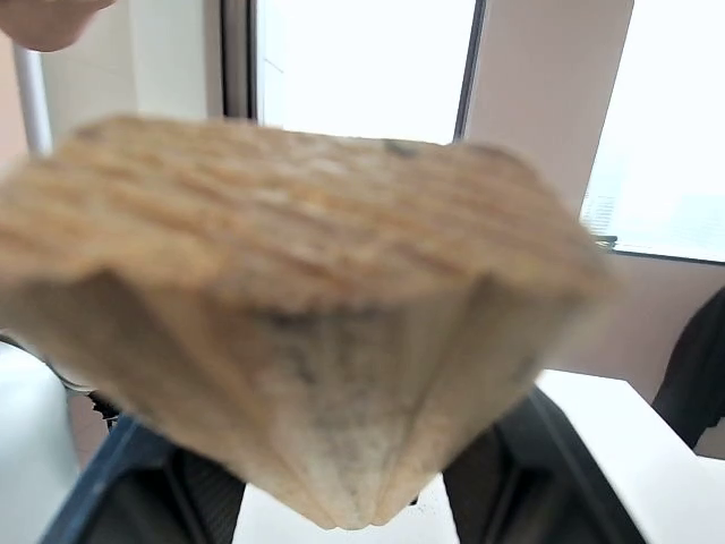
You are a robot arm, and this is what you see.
- Quick one: depth of the end grain at (307,227)? (Unit: inches)
- 1.7 inches
- What's the camera's distance to the surface at (307,288)? (Unit: inches)
- 1.6 inches
- If you measured from the camera, would the surface at (300,177) or the surface at (296,493) be closer?
- The surface at (300,177)
- Where along the depth axis is the surface at (110,149), counting from the camera? (Unit: inches)
- 1.9 inches
- The surface at (195,457) is how far from the camera? (Unit: inches)
- 2.4 inches
